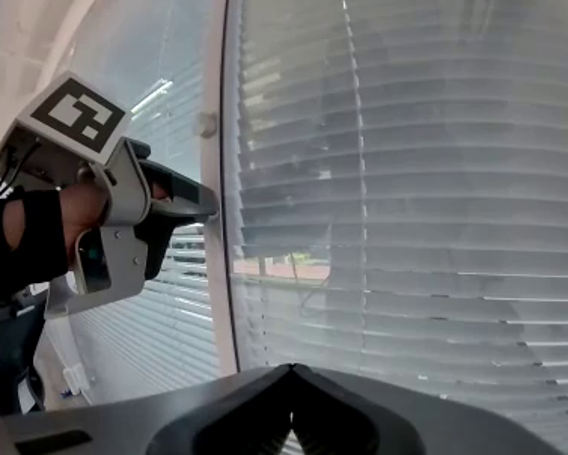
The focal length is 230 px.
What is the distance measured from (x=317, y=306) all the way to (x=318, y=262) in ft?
0.150

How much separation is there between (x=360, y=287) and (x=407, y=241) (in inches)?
2.37

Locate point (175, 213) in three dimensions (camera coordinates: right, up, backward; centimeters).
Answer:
(-9.5, 1.4, -19.0)

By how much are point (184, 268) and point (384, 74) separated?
1.171ft

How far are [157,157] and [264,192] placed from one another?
24.0 cm

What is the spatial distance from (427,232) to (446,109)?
0.113m

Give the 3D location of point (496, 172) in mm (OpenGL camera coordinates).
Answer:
(176, 51, -146)

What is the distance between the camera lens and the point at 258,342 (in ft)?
0.838

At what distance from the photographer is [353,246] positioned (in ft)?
0.682

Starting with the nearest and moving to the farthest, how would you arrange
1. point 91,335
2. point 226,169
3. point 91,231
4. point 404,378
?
point 91,231 → point 404,378 → point 226,169 → point 91,335

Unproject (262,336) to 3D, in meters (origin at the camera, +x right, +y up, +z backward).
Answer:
(-0.026, -0.130, -0.253)

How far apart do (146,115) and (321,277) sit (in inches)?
16.95

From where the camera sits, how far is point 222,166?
10.42 inches

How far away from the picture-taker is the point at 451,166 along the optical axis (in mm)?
165

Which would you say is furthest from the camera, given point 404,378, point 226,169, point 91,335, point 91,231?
point 91,335

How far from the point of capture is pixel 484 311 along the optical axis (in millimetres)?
147

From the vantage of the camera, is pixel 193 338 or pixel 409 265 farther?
pixel 193 338

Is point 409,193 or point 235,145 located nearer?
point 409,193

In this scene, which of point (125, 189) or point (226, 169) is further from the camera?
point (226, 169)

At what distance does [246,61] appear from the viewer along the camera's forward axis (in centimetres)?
26.6

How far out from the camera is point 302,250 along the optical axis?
23.2 cm

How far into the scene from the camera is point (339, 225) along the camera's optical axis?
214 mm

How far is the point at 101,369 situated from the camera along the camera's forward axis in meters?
0.615
